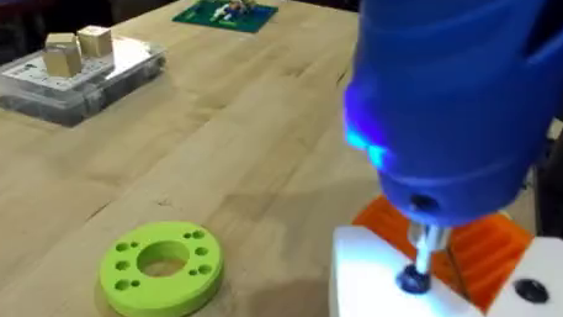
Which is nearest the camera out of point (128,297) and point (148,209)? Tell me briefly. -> Of point (128,297) and point (148,209), the one in front from the camera's view is point (128,297).
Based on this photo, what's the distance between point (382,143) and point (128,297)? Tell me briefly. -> The segment joining point (382,143) and point (128,297) has a length of 26.1 centimeters.
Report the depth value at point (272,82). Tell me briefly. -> From the lens, point (272,82) is about 65.8 centimeters away.
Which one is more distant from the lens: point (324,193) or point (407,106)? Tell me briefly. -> As for point (324,193) and point (407,106), the farther away is point (324,193).
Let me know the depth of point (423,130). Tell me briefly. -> The range from the camera to point (423,130) is 10.6 centimeters.
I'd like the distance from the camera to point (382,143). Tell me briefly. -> From where the picture was taken, point (382,143) is about 11.2 centimeters away.
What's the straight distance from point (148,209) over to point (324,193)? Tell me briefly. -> The vector from point (148,209) to point (324,193) has a length of 16.8 centimeters.
